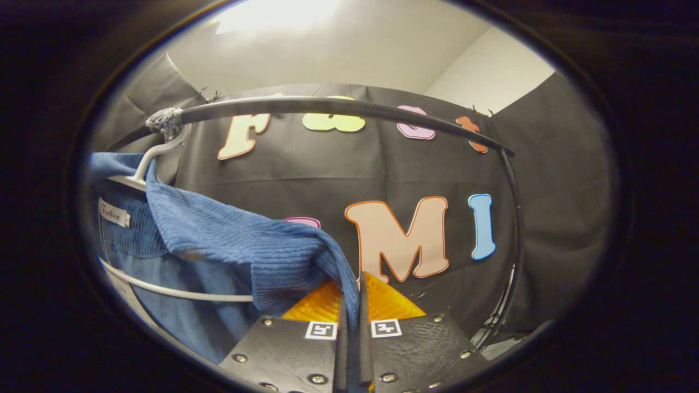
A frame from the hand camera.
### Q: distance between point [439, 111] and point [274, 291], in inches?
~42.2 inches.

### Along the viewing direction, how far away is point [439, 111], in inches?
~30.1 inches.

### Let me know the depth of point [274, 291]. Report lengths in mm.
~104 millimetres.

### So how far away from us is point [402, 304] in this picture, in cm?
~8.5 centimetres.

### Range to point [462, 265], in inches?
~18.8 inches.

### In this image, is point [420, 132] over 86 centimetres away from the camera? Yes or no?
No.

